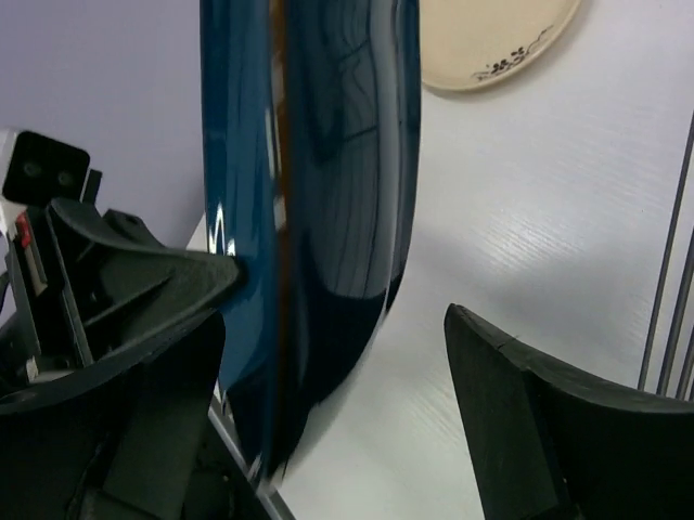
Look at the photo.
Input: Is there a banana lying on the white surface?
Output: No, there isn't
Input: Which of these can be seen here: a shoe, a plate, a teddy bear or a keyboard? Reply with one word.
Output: Plate
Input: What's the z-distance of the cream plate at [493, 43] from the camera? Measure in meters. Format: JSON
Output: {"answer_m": 0.342}
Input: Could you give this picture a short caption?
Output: Glossy blue object beside black grippers
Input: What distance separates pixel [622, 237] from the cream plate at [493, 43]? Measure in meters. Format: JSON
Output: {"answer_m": 0.186}
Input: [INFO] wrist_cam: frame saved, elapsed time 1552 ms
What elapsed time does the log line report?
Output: 1552 ms
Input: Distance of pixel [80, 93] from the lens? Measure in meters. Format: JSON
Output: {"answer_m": 0.419}
